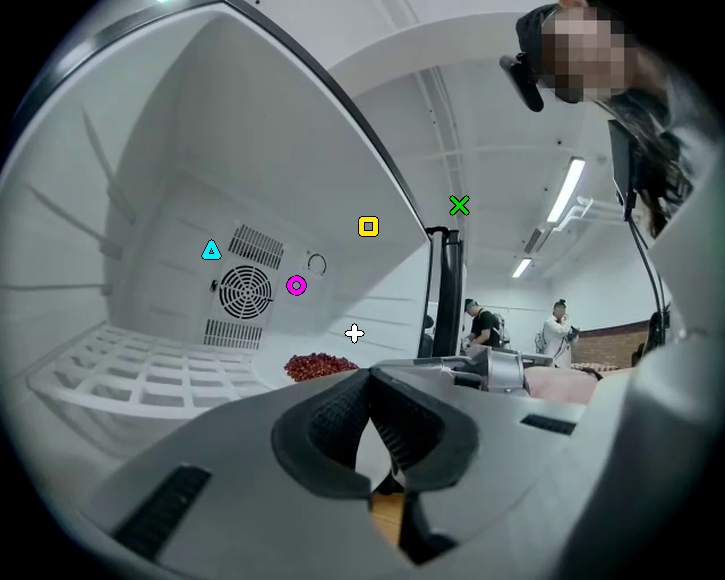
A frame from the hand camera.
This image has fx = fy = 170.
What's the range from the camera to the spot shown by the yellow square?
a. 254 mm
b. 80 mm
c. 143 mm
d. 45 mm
a
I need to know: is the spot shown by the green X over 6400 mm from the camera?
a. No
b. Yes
a
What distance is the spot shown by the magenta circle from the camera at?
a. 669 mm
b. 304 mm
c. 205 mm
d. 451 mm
b
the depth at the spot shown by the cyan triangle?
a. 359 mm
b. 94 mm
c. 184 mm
c
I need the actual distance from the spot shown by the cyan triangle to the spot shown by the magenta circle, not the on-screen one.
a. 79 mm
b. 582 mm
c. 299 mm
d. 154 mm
d
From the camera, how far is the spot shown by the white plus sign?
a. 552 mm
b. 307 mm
b
